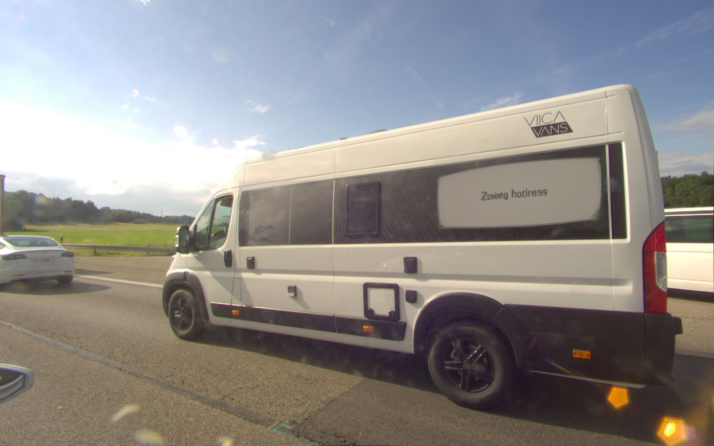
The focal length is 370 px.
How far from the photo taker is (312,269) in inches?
155

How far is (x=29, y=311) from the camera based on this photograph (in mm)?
7002

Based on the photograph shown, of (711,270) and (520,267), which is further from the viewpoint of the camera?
(711,270)

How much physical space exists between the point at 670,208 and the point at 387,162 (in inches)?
84.8

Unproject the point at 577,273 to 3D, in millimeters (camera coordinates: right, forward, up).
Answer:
(1604, 2660, -307)

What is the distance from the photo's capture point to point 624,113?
8.56 feet

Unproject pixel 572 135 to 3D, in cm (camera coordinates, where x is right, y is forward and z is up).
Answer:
(163, 276, 69)

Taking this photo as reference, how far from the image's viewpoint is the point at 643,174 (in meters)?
2.51

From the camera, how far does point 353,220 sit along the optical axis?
12.5 feet

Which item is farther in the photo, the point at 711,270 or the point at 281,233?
the point at 711,270

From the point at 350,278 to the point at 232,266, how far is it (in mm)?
1773

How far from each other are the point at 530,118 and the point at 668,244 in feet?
4.20

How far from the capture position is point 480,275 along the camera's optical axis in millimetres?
3018

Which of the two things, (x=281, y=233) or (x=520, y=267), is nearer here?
(x=520, y=267)

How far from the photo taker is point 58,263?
10360 millimetres

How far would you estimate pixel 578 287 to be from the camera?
2.67m

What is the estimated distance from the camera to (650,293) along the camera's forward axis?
2.43 metres

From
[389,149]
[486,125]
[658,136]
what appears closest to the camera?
[658,136]

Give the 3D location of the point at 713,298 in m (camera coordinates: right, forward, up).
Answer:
(8.22, 8.42, -1.52)

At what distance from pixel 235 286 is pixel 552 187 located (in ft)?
13.4

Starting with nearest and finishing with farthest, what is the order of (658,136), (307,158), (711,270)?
(658,136) → (307,158) → (711,270)

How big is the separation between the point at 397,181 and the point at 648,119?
191 cm

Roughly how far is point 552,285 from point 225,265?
3746mm
